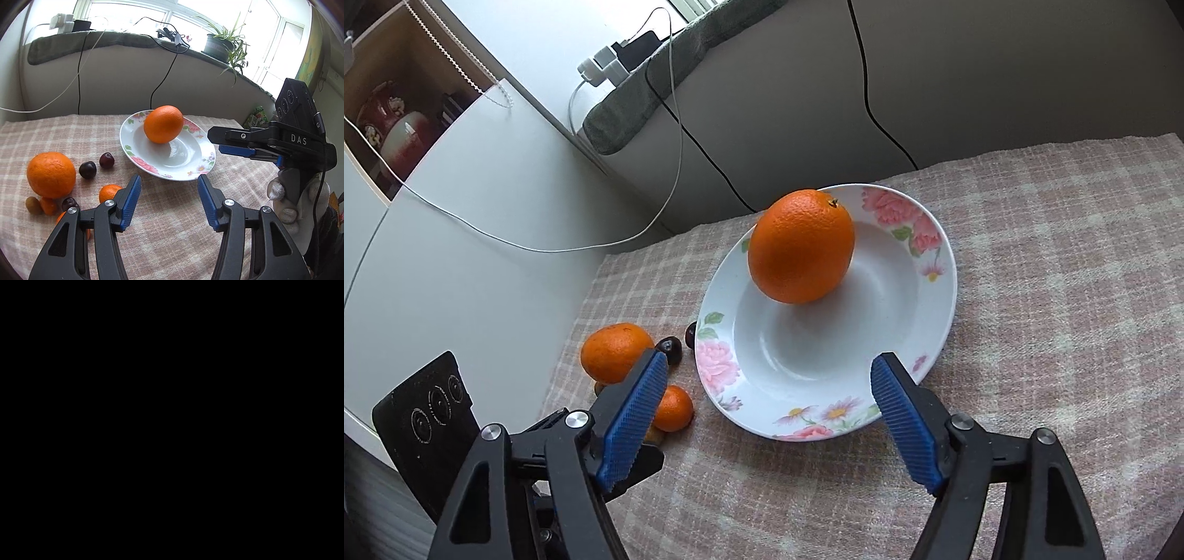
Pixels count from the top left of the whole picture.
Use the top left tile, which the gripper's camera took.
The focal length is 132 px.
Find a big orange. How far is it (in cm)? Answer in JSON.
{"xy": [163, 124], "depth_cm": 22.7}
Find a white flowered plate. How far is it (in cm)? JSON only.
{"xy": [129, 150], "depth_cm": 19.0}
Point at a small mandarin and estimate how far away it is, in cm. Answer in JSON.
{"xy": [108, 193], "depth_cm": 13.2}
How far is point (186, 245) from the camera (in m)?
0.134
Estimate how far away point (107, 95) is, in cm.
35.8
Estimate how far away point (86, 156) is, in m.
0.187
